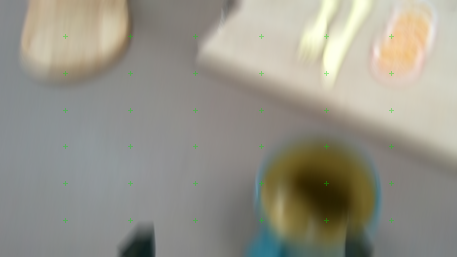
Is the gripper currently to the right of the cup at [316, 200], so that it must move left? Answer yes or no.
no
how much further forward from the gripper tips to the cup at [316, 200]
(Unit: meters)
roughly 0.122 metres
